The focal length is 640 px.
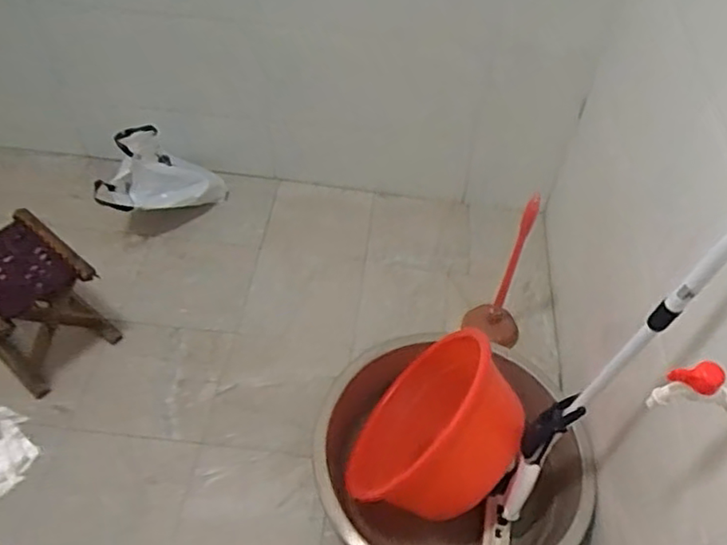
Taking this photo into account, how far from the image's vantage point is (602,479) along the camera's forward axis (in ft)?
3.712

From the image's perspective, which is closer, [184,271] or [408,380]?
[408,380]

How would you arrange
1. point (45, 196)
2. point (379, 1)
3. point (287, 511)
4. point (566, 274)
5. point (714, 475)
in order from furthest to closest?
point (45, 196)
point (566, 274)
point (379, 1)
point (287, 511)
point (714, 475)

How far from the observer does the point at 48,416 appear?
1372 mm

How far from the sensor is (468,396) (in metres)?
1.104

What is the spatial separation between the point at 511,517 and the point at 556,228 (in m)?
0.787

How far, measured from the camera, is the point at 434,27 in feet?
5.011

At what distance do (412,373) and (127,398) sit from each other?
622 mm

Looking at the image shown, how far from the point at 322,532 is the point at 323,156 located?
1.079m

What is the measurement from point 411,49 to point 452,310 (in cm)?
67.2

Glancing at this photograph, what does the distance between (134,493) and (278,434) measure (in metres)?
0.303

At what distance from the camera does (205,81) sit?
5.497ft

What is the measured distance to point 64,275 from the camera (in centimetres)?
129.7

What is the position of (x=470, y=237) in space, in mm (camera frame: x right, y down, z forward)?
(293, -96, 1727)

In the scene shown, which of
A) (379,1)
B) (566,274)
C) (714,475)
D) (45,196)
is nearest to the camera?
(714,475)

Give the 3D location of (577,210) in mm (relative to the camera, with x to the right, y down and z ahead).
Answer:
(561, -163, 1644)

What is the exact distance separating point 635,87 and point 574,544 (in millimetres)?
1079

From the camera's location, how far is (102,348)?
146.6 cm

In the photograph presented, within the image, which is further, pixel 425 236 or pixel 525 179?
pixel 525 179

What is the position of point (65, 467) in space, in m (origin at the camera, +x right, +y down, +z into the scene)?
(-0.606, 0.399, 1.323)

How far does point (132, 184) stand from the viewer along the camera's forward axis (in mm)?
1605

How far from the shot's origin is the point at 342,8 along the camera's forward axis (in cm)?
147.3
